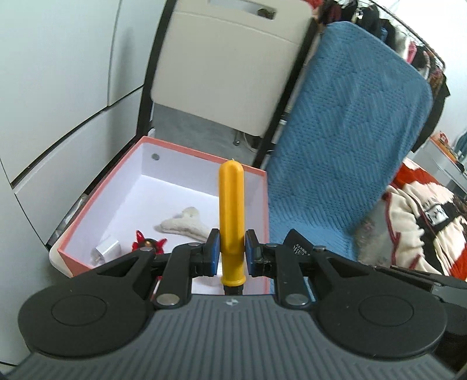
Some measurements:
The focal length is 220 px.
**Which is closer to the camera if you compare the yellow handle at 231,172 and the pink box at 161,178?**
The yellow handle

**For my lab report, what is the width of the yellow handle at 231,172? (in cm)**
1.4 centimetres

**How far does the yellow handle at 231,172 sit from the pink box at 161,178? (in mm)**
451 millimetres

